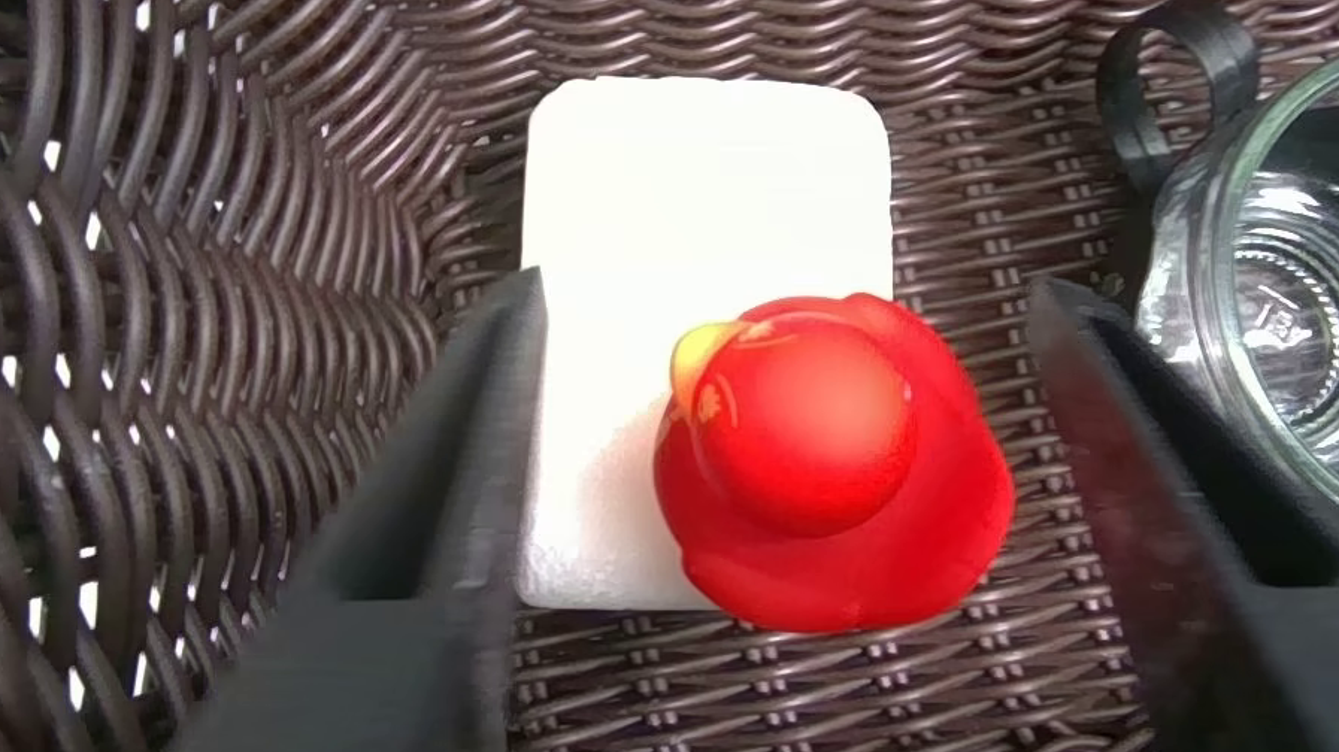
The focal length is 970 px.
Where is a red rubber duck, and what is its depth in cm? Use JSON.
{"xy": [829, 460], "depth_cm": 10.7}
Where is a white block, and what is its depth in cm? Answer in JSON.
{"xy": [709, 184], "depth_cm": 15.6}
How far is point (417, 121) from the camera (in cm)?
17.1
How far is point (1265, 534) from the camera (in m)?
0.094
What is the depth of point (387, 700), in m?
0.073
